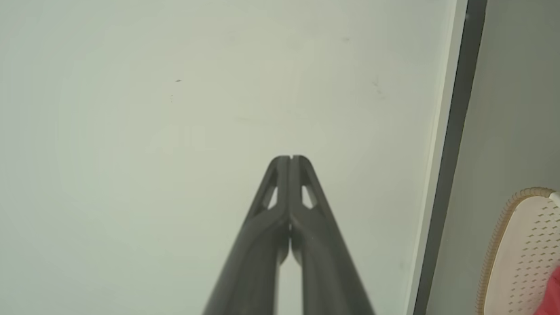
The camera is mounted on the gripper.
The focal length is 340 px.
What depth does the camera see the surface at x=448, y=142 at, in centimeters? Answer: 71.3cm
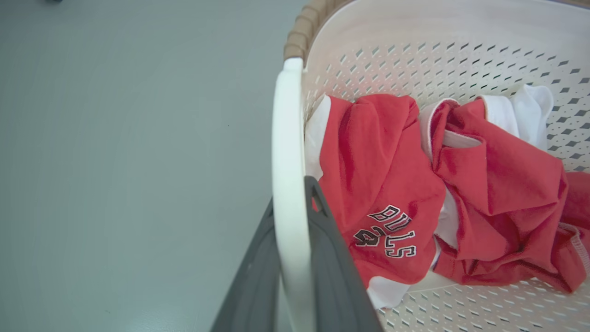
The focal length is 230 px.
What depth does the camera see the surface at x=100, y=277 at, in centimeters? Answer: 20.9cm
